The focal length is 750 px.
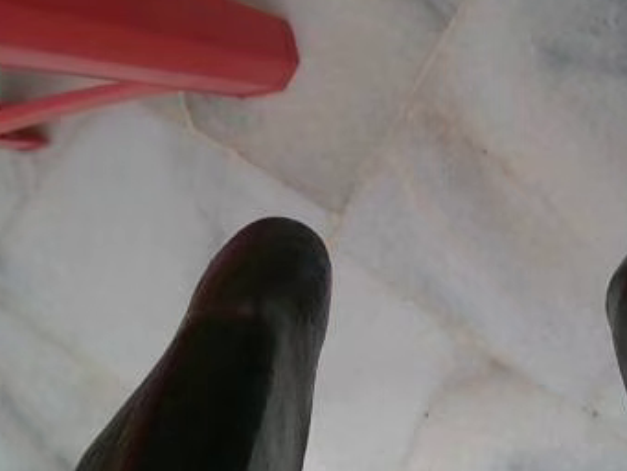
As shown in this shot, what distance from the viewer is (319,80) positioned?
648mm

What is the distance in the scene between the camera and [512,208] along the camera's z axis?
1.984 ft

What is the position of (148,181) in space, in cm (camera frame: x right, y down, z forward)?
(-15.6, -5.2, 73.7)

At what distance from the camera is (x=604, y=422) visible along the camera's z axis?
604 millimetres

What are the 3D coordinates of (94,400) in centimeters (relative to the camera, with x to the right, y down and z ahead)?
(-23.0, 17.5, 82.5)

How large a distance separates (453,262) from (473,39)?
188mm

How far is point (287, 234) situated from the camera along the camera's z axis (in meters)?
0.099

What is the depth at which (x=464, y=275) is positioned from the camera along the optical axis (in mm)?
631

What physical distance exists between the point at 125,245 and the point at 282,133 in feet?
0.679

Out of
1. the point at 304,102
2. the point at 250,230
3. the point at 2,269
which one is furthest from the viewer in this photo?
the point at 2,269

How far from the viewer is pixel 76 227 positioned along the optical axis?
784mm

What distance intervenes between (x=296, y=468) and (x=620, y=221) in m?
0.550

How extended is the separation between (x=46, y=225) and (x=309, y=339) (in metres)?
0.756

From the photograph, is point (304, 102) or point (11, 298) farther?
point (11, 298)

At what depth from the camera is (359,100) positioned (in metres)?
0.638

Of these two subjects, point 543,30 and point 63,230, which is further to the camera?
point 63,230

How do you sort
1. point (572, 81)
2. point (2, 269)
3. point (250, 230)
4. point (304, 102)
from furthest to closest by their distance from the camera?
point (2, 269) > point (304, 102) > point (572, 81) > point (250, 230)

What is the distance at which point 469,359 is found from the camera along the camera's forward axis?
643 mm

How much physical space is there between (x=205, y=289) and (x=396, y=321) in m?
0.589

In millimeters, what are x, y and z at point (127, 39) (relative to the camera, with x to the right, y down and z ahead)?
(-114, -122, 479)

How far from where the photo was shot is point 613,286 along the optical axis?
0.102m

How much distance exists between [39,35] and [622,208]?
43.1 cm
